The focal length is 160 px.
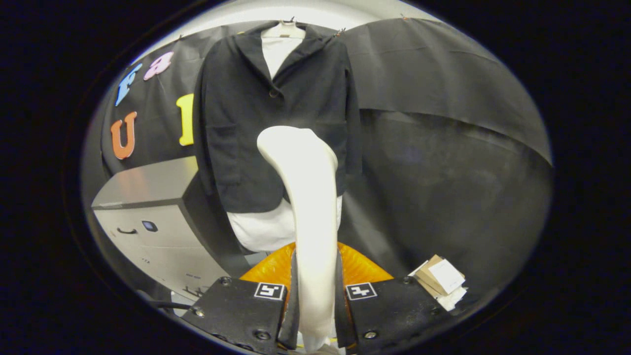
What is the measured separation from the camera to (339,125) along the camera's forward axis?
351 millimetres

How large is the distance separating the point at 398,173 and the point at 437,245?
402 millimetres

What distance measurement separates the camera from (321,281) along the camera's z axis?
91 mm

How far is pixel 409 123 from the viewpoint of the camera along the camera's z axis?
49.6 cm

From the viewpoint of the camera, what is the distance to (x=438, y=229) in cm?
47.4

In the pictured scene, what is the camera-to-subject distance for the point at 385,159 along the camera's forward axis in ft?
2.07

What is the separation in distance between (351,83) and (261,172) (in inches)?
13.28

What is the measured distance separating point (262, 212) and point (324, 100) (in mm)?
329

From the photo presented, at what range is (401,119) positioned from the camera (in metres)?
0.52

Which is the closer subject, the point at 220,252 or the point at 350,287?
the point at 350,287

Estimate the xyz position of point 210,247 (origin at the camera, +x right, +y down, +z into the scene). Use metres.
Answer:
(-0.298, 0.207, 0.315)

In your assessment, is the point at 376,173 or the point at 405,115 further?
the point at 376,173

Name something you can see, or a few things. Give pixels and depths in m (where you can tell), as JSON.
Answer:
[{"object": "grey cabinet", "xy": [148, 206]}, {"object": "white garment", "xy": [266, 229], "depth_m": 0.391}, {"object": "garment steamer", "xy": [308, 206]}, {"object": "pale hanger", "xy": [283, 30]}, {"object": "dark jacket", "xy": [246, 123], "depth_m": 0.271}]

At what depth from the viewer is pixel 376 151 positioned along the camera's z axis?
0.66m

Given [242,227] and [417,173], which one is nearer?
[242,227]

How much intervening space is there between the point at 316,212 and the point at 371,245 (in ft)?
2.70

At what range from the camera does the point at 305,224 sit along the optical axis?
11.6 cm

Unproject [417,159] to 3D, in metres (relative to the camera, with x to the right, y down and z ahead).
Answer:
(0.365, -0.092, 0.512)
